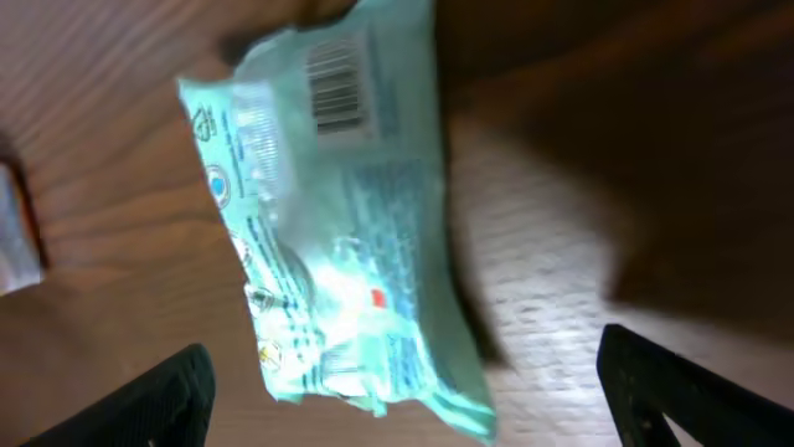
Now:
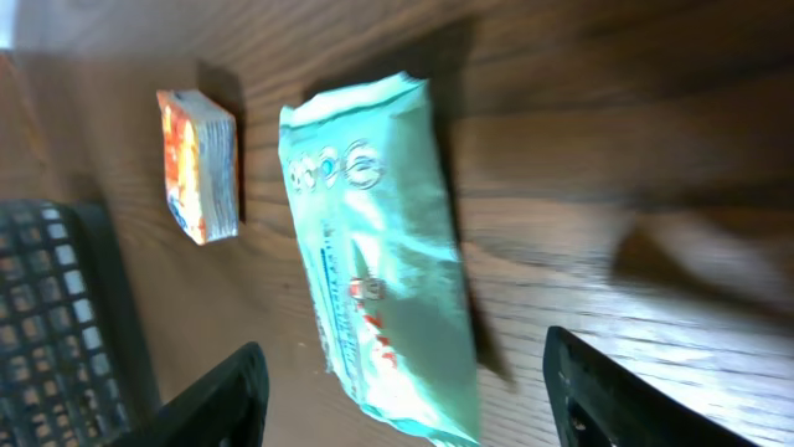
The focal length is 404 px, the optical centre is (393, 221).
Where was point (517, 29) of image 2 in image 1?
[174, 55]
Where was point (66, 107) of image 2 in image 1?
out of view
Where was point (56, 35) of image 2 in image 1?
out of view
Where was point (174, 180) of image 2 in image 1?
out of view
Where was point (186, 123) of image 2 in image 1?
out of view
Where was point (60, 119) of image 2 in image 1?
out of view
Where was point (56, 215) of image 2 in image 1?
out of view
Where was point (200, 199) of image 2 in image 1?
out of view
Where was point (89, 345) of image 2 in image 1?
out of view
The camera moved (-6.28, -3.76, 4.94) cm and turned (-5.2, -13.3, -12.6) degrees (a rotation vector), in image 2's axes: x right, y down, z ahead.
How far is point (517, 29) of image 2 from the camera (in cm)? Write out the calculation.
In image 1: (174, 55)
Lens distortion: small
Corrected for the turn = (174, 55) rotated by (5.2, 13.3, 12.6) degrees = (318, -6)
Disparity in x = 318 - 517 = -199 px
Pixels from centre = 318 - 393 = -75 px
Depth = (focal length * move right - pixels from centre * move ahead) / disparity = (404 * (-6.28) - (-75) * 4.94) / (-199) = (-2537.12 - (-370.5)) / (-199) = -2166.62 / (-199) = 10.9 cm
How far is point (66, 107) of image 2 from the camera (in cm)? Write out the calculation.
In image 1: out of view, so can't triangulate
Estimated depth ≈ 50.1 cm
